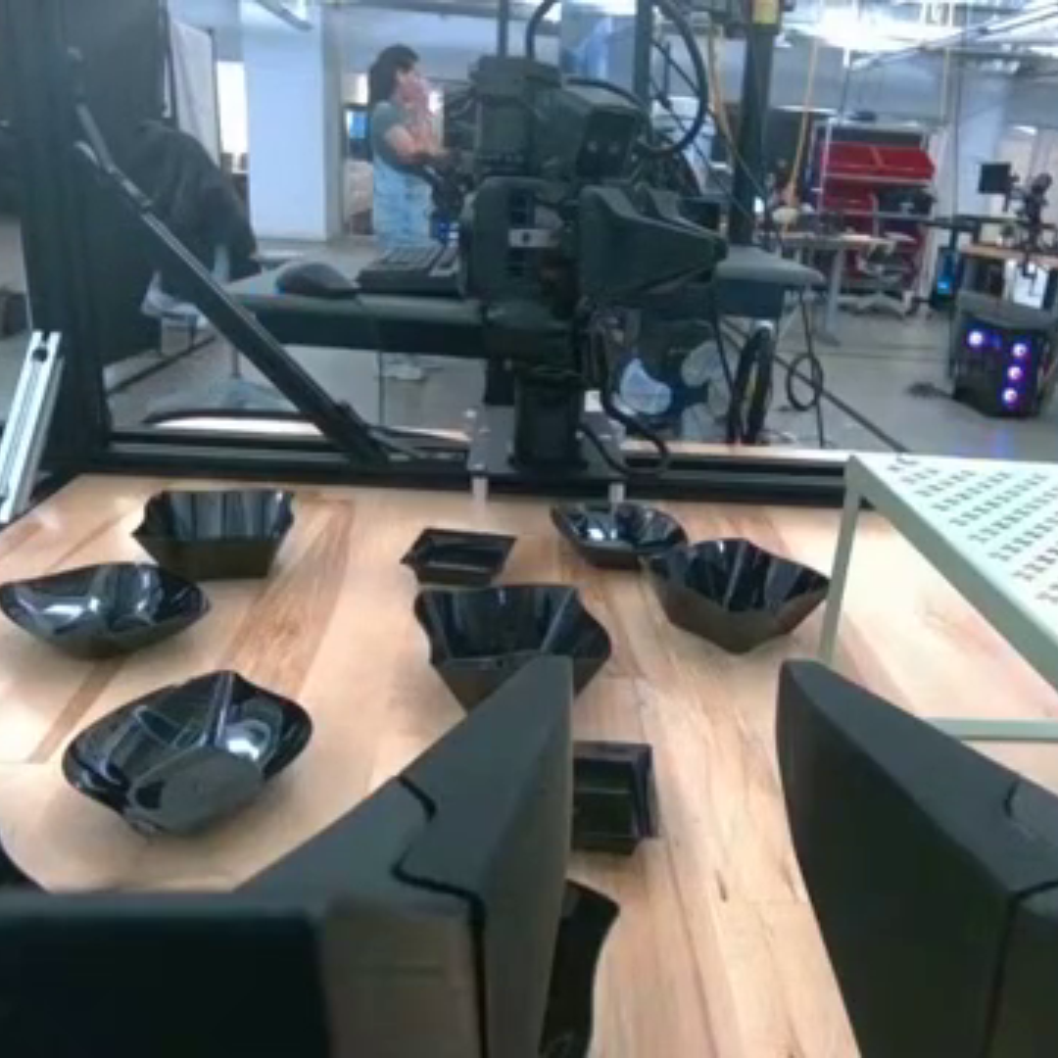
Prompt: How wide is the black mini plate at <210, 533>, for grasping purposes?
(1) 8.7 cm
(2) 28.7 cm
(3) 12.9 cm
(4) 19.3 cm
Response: 1

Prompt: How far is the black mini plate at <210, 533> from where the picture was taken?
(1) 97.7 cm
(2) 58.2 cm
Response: 2

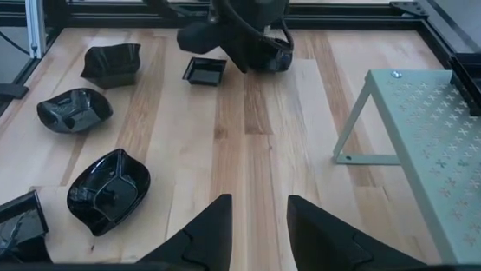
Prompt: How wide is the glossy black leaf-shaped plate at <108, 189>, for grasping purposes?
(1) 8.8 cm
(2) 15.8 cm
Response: 1

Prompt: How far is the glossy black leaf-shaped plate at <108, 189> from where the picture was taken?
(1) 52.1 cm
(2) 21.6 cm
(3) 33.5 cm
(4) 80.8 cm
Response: 3

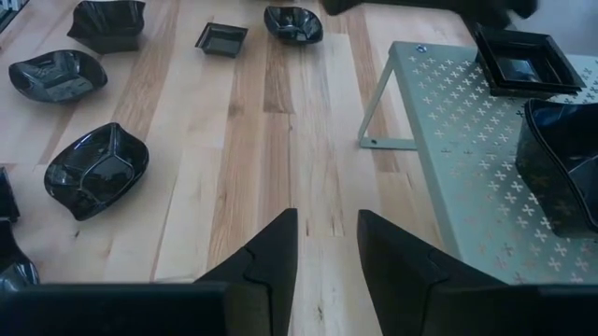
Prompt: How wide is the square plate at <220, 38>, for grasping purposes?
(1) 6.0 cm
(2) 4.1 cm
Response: 1

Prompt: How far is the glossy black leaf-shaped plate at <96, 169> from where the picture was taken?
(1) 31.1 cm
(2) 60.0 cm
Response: 1

